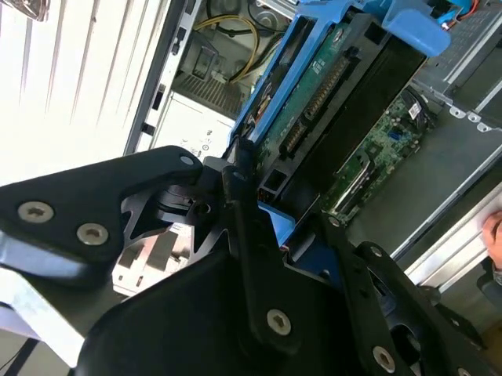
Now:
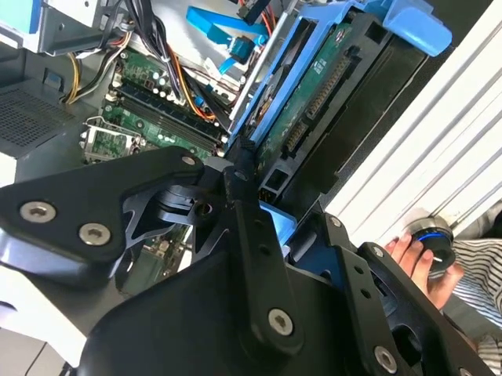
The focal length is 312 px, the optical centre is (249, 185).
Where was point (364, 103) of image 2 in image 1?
moved
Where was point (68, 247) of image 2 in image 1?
on the gripper
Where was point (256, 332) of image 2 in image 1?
on the gripper
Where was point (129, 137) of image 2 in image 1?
hidden
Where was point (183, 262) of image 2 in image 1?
hidden
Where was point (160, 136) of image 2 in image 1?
hidden
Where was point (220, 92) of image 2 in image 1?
hidden
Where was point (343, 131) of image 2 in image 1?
moved
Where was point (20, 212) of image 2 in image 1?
on the gripper
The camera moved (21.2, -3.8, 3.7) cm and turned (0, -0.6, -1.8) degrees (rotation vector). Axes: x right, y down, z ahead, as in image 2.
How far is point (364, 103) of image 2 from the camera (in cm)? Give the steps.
Same point in image 1: it moved, so can't triangulate
Depth ≈ 11.3 cm
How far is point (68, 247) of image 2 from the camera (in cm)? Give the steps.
Same point in image 1: it moves with the camera, so can't triangulate
Depth ≈ 6.4 cm
